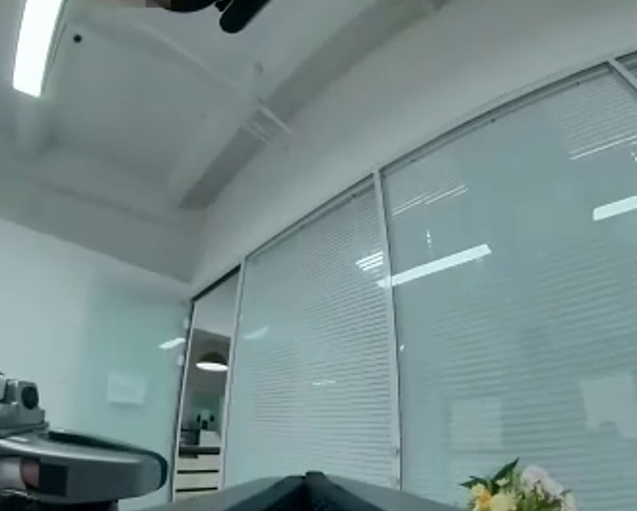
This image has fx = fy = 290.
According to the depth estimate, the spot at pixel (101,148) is 2.41 metres from the camera.
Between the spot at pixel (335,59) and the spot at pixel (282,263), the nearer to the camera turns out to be the spot at pixel (282,263).
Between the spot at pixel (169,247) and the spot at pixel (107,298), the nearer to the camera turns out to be the spot at pixel (107,298).
